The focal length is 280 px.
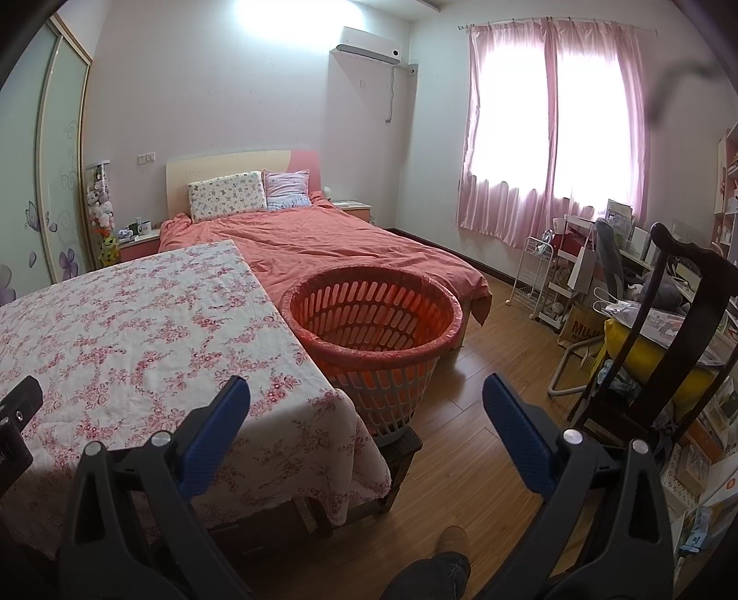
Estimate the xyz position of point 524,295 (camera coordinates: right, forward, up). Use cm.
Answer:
(133.3, 214.6, 5.1)

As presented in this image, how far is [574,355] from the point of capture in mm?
1469

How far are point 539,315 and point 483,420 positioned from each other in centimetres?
115.1

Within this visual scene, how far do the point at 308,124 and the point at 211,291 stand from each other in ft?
8.93

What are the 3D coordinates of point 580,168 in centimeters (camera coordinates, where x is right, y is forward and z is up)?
(164.7, 154.8, 103.0)

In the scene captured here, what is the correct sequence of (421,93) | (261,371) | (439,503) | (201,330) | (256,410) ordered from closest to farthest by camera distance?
(256,410) < (261,371) < (201,330) < (439,503) < (421,93)

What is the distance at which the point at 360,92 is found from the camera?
2.54m

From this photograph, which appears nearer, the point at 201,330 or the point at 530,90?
the point at 201,330

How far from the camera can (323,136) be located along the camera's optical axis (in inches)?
101.71

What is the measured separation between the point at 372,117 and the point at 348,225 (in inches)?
71.35

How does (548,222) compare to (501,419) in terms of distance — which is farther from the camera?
(548,222)

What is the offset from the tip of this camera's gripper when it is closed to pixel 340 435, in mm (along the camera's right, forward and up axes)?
(-28, 130, -96)

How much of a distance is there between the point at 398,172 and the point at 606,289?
2.75m

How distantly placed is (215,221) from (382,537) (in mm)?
2256

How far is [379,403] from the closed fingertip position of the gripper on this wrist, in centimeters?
29.0

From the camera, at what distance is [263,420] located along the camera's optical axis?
0.707ft

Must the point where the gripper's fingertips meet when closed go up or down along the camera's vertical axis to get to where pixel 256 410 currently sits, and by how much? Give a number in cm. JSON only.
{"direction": "down", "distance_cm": 5.9}

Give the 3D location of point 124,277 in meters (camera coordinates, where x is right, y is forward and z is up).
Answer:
(-0.522, 0.440, 0.052)

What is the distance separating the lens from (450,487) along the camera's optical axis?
32.21 inches

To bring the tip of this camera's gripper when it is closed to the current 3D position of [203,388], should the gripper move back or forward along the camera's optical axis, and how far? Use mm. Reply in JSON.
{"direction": "forward", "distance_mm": 105}

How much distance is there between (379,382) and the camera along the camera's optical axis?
355mm

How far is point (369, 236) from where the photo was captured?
5.572ft

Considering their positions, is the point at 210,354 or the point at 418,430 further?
the point at 418,430

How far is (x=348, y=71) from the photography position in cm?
234.4

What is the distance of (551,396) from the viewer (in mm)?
1187

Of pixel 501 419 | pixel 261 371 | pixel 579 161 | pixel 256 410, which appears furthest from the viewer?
pixel 579 161

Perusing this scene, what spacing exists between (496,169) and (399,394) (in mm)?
2551
